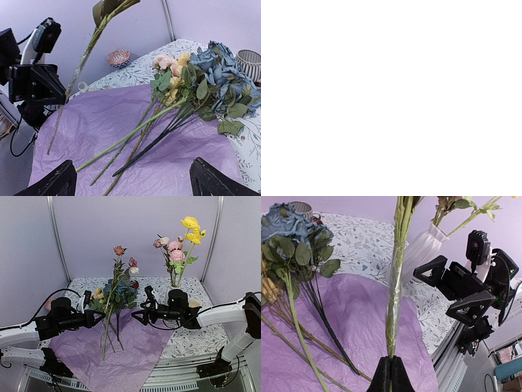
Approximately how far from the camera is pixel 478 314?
18.8 centimetres

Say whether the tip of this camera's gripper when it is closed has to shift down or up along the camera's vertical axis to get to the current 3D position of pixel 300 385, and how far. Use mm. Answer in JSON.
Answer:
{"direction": "down", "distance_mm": 109}

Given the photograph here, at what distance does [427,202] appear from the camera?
0.723 metres

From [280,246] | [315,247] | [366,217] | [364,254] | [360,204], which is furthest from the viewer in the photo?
[366,217]

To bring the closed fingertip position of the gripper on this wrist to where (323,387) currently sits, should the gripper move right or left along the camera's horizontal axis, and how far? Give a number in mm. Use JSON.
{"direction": "left", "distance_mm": 116}

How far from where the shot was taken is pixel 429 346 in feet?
1.334

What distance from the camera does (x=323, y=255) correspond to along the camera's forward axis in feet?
1.055

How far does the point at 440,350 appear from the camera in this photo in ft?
1.407

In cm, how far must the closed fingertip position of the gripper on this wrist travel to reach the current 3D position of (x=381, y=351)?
22.7

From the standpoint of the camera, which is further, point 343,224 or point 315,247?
point 343,224

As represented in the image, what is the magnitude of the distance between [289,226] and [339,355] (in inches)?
10.85

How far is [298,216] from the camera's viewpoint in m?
0.256

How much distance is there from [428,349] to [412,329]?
92 millimetres

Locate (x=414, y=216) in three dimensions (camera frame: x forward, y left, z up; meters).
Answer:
(0.809, -0.156, 0.495)

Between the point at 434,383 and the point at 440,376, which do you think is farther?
the point at 440,376

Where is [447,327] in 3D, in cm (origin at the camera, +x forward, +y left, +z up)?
(53.1, -23.8, -14.5)

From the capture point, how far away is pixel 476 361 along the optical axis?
20.16 inches

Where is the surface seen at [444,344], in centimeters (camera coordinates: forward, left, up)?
(46.0, -20.0, -19.2)

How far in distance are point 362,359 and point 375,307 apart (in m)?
0.134

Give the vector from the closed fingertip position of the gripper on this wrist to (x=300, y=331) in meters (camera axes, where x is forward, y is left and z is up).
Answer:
(0.110, 0.159, -0.017)

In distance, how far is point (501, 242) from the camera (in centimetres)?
51.7

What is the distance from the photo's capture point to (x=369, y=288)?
36.2 centimetres

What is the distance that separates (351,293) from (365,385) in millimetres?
210

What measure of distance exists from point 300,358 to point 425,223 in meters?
0.879

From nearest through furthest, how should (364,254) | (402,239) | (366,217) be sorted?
(402,239)
(364,254)
(366,217)

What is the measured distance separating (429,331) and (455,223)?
0.604 metres
